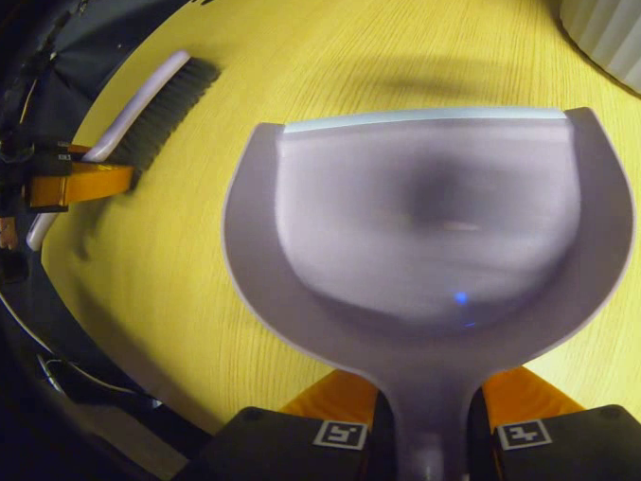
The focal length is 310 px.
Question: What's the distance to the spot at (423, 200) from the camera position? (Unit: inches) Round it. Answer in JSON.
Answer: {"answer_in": 6}

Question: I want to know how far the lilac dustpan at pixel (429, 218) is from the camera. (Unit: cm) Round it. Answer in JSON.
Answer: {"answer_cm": 16}

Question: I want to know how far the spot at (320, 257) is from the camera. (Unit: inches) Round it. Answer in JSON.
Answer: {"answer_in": 7}

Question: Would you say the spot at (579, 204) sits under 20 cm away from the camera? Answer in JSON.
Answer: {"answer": true}

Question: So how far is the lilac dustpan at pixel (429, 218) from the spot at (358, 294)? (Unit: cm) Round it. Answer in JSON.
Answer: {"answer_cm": 6}

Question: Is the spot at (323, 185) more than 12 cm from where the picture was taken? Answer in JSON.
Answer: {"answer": true}

